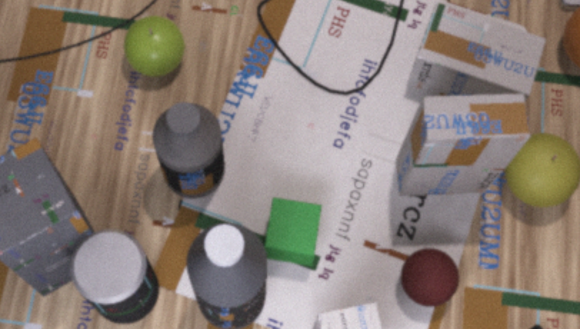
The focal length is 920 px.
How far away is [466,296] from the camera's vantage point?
930 millimetres

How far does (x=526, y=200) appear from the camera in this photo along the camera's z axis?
92.9 cm

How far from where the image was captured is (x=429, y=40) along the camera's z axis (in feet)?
3.08

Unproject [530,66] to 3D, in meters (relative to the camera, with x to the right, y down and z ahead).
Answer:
(0.246, -0.100, 0.933)

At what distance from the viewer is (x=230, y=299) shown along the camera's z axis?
764 millimetres

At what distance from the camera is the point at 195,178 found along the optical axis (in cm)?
88.6

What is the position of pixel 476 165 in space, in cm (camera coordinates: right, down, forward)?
(17.7, 0.1, 87.1)

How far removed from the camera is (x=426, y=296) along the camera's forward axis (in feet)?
2.89

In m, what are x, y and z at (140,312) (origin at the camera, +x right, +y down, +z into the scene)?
(-0.141, 0.140, 0.878)

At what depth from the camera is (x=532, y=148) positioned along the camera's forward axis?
0.91m

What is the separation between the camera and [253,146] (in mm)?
971

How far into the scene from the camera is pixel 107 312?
841 millimetres
